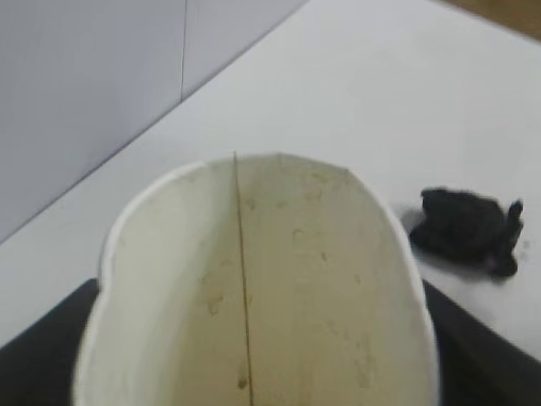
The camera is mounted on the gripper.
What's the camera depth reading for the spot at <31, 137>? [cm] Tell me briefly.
Looks like 40.3 cm.
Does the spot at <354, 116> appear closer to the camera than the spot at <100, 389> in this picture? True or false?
false
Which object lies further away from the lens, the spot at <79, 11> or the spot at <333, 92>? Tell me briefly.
The spot at <333, 92> lies farther out.
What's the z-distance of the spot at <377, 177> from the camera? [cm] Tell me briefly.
I'd estimate 54.2 cm.
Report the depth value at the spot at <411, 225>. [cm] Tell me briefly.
Maybe 51.0 cm.
